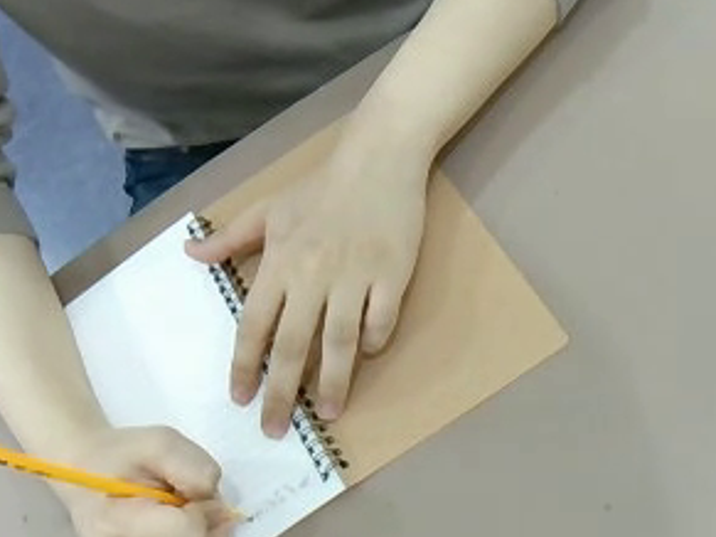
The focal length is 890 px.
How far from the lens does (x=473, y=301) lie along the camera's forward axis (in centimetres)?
47.5

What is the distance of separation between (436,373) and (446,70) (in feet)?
0.554

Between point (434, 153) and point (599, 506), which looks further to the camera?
point (434, 153)

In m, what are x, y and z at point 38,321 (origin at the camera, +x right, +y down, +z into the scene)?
(-0.193, 0.027, 0.514)

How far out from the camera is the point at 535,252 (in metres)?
0.477

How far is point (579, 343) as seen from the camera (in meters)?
0.447

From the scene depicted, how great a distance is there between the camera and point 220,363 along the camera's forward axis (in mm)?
505

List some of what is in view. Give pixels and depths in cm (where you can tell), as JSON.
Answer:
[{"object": "yellow pencil", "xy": [47, 469]}, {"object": "spiral notebook", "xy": [441, 333], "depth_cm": 47.3}]

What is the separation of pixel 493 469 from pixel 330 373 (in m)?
0.097

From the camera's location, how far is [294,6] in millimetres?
647

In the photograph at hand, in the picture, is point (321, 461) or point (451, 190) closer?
point (321, 461)

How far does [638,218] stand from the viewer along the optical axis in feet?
1.531

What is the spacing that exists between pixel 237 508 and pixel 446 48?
27.9 centimetres

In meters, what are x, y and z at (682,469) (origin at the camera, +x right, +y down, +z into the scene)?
(0.157, 0.095, 0.403)

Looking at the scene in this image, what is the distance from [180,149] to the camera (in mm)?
797

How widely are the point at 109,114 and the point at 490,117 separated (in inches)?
15.04

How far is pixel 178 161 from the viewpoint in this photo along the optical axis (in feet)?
2.640

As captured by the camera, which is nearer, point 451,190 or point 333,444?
point 333,444
